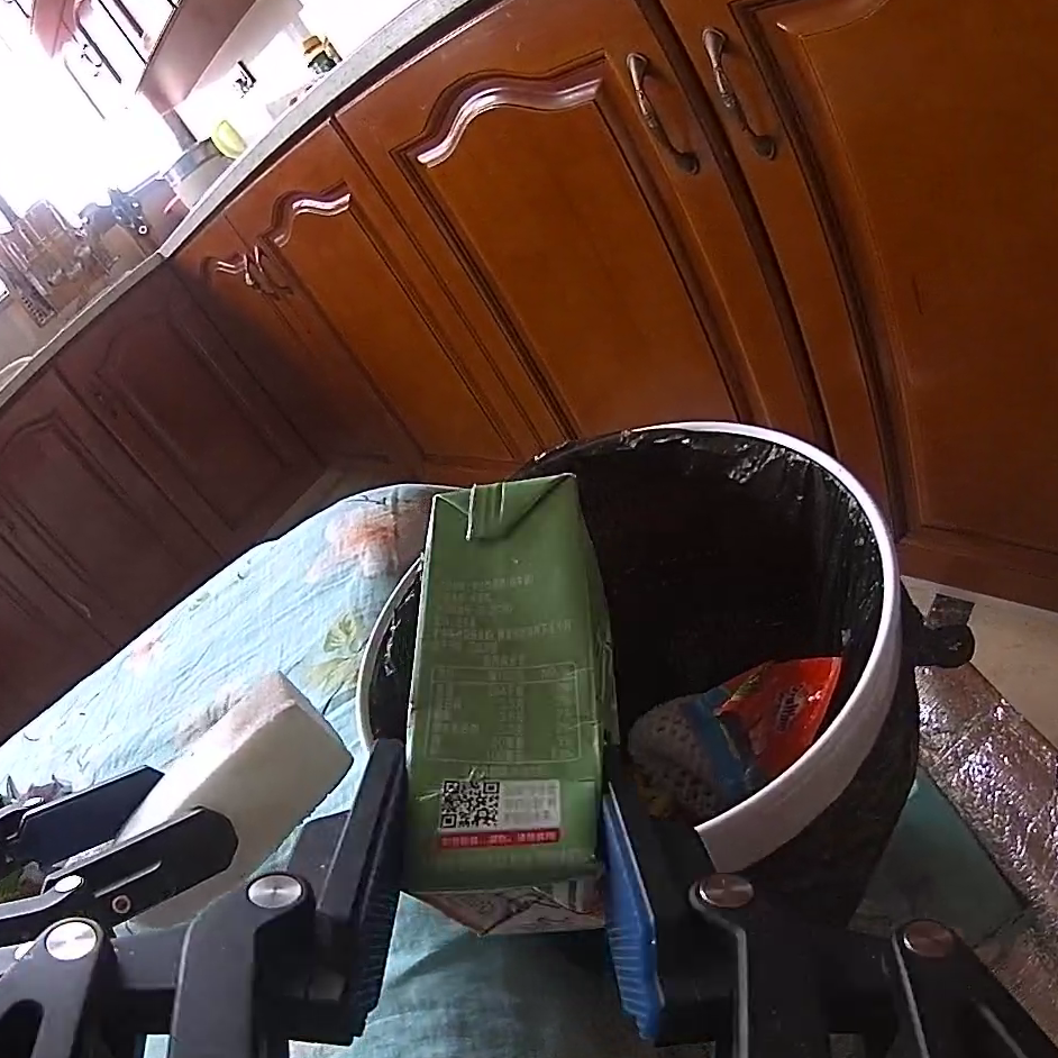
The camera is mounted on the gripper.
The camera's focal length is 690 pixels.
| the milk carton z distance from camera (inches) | 4.8 |
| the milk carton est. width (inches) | 1.4 |
